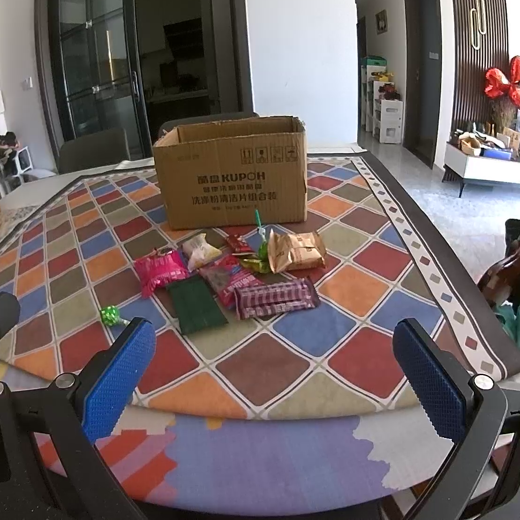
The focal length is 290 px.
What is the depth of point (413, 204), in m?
0.504
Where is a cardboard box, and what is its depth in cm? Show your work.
Location: (229, 175)
Endpoints: (157, 177), (306, 167)
Size in the image = sqrt((306 - 157)^2 + (177 - 167)^2) = 149 px
Real size ≈ 22.8 cm
Distance from the camera = focal length * real size / size in the image = 290 * 22.8 / 149 = 44.4 cm
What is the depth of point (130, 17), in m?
1.272
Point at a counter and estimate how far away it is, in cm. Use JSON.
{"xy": [344, 350], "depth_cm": 25.8}
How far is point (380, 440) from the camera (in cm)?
17.7
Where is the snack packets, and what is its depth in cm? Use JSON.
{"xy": [231, 276], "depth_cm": 34.4}
